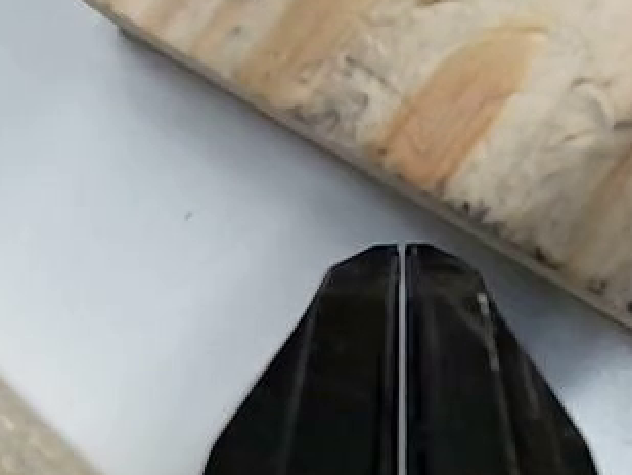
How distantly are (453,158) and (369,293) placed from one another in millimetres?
21

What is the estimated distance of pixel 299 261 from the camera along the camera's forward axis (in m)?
0.112

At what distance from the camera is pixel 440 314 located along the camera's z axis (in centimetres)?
7.3

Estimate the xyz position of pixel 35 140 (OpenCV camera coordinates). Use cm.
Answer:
(-5.8, -2.1, 13.6)

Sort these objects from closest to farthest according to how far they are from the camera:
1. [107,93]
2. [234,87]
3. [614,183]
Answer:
[614,183], [234,87], [107,93]

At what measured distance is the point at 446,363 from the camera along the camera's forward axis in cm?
6.6

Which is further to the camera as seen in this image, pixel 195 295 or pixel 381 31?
pixel 195 295

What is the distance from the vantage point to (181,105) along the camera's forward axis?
12.4 cm

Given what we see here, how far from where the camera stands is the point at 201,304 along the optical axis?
0.386 ft

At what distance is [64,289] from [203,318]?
31 millimetres

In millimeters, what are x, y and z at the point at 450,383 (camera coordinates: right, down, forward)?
(14, 15, 64)

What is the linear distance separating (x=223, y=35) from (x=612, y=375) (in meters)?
0.079

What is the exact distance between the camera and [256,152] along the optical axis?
0.117 metres

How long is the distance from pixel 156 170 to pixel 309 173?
32 mm

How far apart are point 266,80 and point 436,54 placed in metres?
0.026

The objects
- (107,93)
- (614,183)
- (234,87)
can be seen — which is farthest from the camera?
(107,93)

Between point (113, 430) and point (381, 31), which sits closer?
point (381, 31)

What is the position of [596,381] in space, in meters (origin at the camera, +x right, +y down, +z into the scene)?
(0.043, 0.022, 0.091)

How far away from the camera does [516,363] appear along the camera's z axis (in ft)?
0.217

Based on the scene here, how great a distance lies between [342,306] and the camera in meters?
0.077

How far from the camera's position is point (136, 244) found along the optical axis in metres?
0.124

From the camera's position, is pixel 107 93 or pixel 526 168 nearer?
pixel 526 168

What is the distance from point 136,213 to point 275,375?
6.7 centimetres
